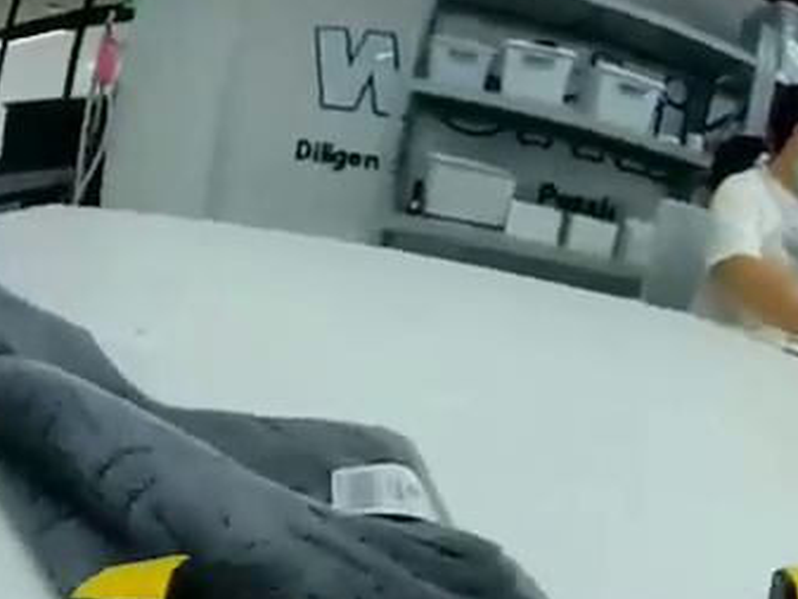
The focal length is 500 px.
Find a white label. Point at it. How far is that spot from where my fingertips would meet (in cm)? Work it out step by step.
Where the fingertips would meet: pixel (508, 549), depth ≈ 12.8 cm
White label: pixel (375, 488), depth ≈ 22.6 cm
Ahead = object depth - fingertip depth = 22.6 - 12.8 = 9.8 cm
Right of the fingertips ≈ -5.4 cm
Down from the fingertips ≈ 1.2 cm
Distance = √(ahead² + right² + down²) = √(9.8² + (-5.4)² + 1.2²) = 11.3 cm
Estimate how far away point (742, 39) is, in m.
2.089
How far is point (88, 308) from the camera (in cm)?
36.2
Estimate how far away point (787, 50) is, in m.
1.736
